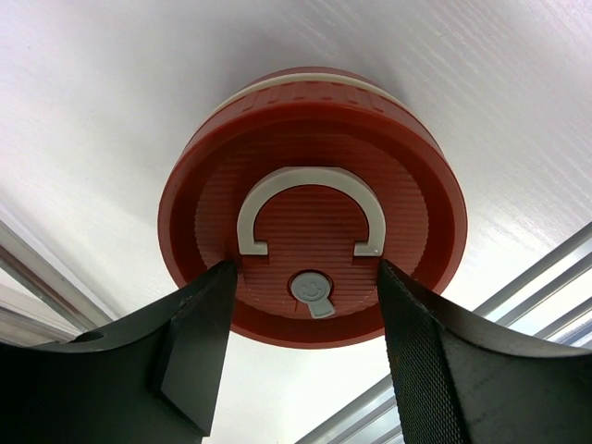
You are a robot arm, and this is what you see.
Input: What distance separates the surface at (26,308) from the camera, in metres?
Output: Its depth is about 0.245 m.
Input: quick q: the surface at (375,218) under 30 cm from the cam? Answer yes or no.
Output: Yes.
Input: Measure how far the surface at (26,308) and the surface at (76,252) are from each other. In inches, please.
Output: Somewhere around 2.8 in.
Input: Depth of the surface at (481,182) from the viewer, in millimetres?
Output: That's 187 mm.
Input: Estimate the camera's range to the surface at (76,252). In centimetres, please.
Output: Maybe 21.9 cm.
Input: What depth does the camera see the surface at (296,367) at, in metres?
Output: About 0.269 m.
